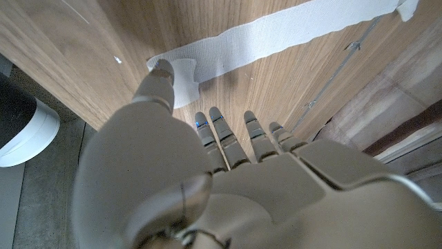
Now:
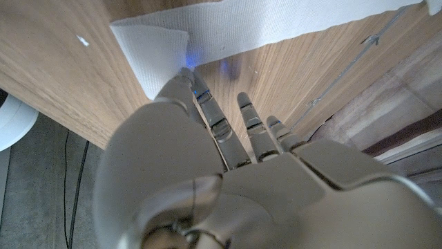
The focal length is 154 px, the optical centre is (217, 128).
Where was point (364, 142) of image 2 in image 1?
[364, 141]
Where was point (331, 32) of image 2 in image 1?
[314, 41]
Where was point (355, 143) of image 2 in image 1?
[355, 143]
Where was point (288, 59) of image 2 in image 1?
[279, 66]
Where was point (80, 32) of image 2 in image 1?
[116, 53]
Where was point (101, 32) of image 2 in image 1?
[131, 53]
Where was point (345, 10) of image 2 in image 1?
[323, 24]
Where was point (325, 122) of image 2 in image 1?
[325, 125]
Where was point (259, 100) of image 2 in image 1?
[257, 104]
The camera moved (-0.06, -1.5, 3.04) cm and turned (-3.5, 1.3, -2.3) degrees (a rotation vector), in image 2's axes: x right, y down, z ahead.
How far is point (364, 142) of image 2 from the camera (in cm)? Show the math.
Same point in image 1: (364, 141)
Lens distortion: small
Without the rotation = (364, 141) rotated by (3.5, -1.3, 2.3) degrees = (356, 137)
Parallax in x = 356 - 364 = -8 px, too small to triangulate
Depth by eye ≈ 58.3 cm
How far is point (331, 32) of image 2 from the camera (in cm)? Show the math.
Same point in image 1: (314, 41)
Lens distortion: small, but non-square pixels can throw off triangulation
Depth by eye ≈ 20.5 cm
